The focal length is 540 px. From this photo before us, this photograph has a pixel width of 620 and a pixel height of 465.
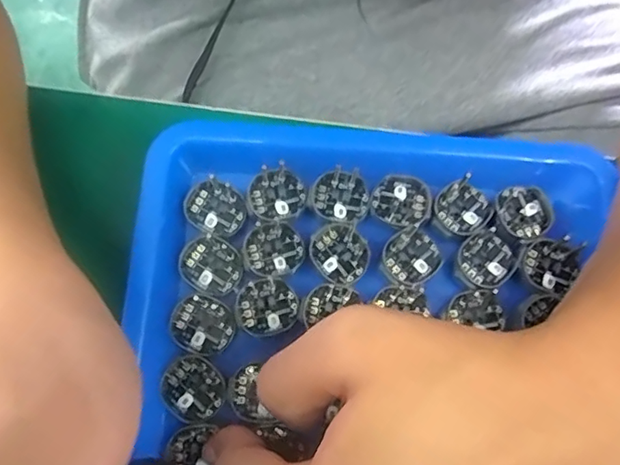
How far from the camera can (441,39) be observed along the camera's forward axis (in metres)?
0.409

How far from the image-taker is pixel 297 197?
0.824ft

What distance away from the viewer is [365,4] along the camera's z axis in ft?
1.326

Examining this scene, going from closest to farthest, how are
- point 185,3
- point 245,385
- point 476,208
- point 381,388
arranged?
point 381,388 < point 245,385 < point 476,208 < point 185,3

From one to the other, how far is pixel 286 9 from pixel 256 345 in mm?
263

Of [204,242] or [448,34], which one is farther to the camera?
[448,34]

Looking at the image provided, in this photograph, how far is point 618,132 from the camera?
363mm

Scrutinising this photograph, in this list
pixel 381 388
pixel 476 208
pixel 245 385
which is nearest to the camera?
pixel 381 388

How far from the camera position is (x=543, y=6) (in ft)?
1.324

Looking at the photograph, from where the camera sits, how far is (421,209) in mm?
252

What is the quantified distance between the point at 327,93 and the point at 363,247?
197mm

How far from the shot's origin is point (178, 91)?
16.04 inches

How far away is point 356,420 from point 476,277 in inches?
4.61

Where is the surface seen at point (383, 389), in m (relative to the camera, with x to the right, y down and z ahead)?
(0.021, 0.044, 0.152)

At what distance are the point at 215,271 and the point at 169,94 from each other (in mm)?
217

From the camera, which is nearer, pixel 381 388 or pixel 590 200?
pixel 381 388

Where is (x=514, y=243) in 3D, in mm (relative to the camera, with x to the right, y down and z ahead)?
(94, 5, 248)

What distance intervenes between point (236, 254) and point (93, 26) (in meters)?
0.310

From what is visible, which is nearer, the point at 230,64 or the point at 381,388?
the point at 381,388

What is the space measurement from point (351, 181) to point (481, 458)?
14.0 centimetres

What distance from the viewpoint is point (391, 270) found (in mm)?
243

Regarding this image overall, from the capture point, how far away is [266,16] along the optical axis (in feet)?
1.296

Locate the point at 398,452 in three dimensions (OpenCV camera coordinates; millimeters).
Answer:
(24, 59, 144)
